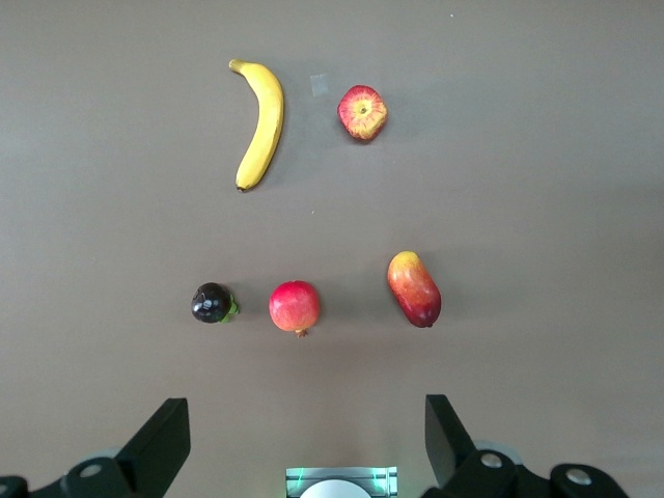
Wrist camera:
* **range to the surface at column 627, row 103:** 23.1 in
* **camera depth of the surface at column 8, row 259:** 26.1 in
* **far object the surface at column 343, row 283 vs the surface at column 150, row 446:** the surface at column 343, row 283
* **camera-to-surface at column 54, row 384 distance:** 27.5 in
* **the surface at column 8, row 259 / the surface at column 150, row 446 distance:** 28.9 in
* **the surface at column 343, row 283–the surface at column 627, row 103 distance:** 19.7 in
